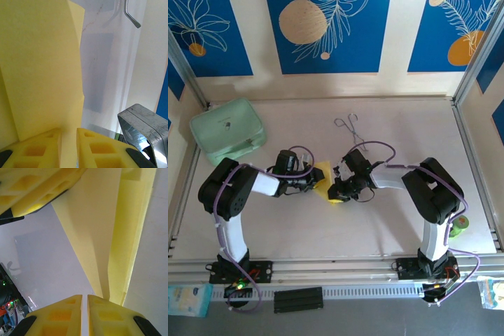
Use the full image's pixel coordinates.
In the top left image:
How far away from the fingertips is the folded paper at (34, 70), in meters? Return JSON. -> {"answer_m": 0.052}
